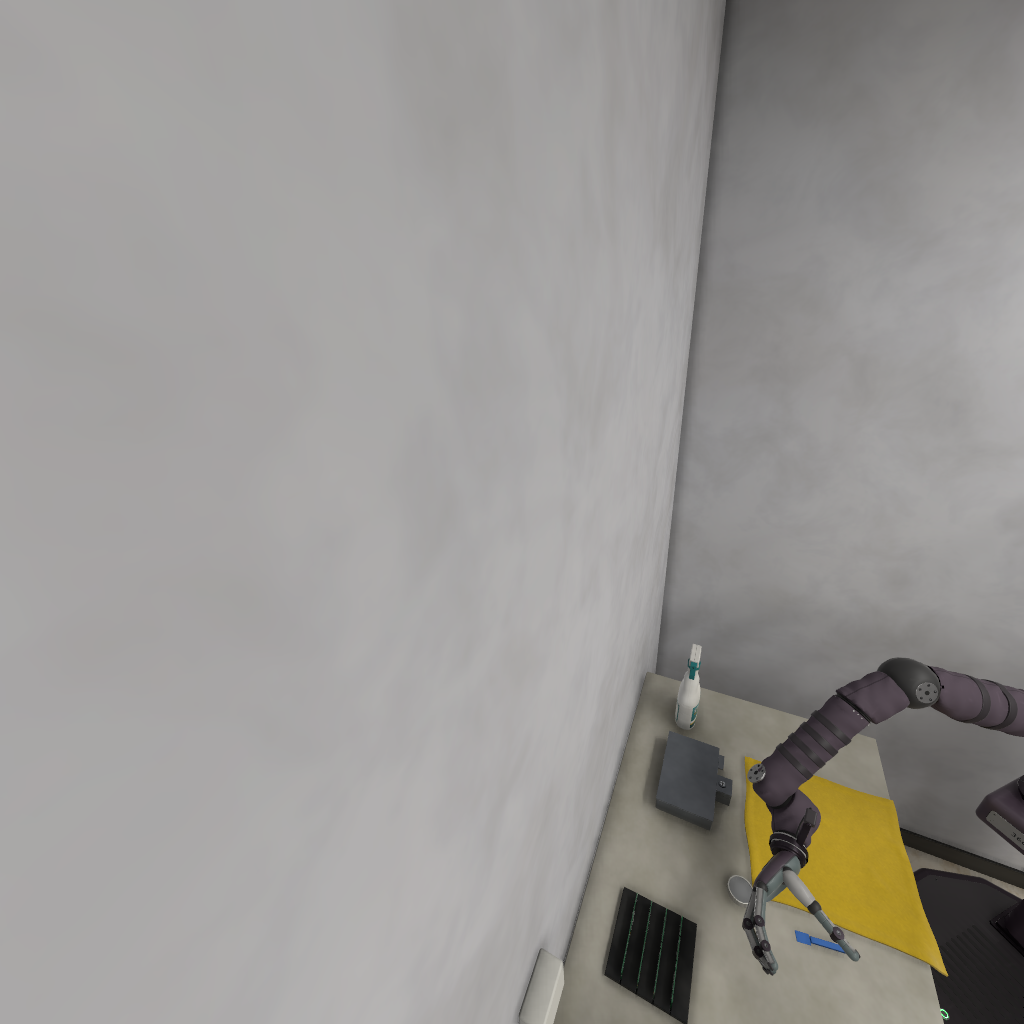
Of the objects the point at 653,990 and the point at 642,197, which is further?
the point at 653,990

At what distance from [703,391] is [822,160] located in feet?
1.794

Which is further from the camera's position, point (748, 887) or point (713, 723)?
point (713, 723)

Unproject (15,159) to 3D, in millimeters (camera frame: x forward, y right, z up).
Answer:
(96, -109, 77)

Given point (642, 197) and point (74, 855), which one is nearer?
point (74, 855)

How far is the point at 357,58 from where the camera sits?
167 mm

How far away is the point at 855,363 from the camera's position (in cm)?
110.2

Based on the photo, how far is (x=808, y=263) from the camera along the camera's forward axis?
105.8 cm

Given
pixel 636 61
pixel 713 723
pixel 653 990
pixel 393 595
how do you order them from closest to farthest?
pixel 393 595, pixel 636 61, pixel 653 990, pixel 713 723

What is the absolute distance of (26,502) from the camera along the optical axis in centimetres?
10.5

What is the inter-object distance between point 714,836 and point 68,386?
1354 millimetres

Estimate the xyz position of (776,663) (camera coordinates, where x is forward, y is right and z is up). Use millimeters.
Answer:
(1577, 958, -549)

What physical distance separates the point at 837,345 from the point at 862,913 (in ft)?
4.141

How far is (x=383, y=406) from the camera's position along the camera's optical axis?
206 mm

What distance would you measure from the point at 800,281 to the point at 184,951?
4.729 ft

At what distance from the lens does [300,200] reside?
0.155 metres

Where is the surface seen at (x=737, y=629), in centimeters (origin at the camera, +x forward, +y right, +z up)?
(158.7, 82.2, -42.8)

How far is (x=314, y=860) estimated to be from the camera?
0.685 ft

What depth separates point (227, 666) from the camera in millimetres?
156

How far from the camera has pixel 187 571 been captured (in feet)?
0.457

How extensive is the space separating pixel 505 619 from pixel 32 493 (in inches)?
11.85

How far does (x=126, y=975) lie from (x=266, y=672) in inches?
3.79

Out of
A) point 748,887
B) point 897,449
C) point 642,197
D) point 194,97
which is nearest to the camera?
point 194,97
